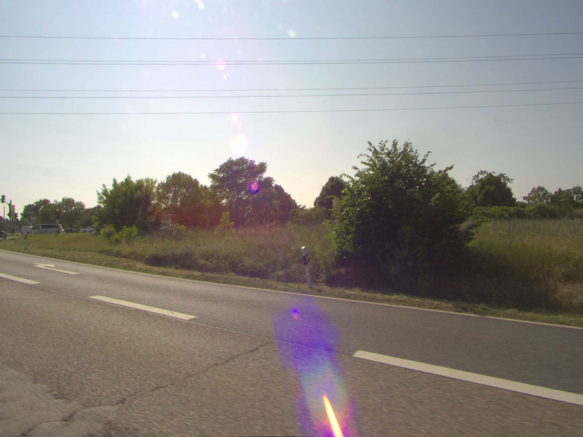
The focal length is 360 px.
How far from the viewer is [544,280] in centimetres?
896

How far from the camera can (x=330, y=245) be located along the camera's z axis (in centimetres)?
1181

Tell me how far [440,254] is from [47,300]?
358 inches

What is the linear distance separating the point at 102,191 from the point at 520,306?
44.8 metres

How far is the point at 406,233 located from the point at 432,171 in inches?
133

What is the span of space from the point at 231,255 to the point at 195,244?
3577 millimetres

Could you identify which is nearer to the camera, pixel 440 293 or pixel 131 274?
pixel 440 293

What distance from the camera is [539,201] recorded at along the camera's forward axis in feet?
239

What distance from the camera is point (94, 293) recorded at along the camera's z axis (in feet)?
25.7

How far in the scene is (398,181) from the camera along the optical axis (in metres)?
10.3

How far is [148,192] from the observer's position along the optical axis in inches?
1692

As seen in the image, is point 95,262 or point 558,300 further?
point 95,262

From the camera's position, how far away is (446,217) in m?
10.1

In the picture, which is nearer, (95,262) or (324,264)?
(324,264)

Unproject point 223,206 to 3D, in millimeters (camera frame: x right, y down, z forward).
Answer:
(-9248, -1576, 47866)

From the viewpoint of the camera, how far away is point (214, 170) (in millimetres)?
48409

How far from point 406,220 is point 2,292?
10.2 meters

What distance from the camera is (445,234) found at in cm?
1009

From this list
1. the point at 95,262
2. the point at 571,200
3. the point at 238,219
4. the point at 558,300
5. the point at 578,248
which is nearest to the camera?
the point at 558,300

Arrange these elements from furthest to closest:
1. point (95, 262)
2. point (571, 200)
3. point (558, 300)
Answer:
point (571, 200) > point (95, 262) > point (558, 300)

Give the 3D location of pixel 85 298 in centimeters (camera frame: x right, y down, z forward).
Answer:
(-434, 161, 725)

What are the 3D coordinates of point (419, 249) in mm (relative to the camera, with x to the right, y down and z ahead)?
(3328, 789, 9587)

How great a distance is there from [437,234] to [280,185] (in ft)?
229
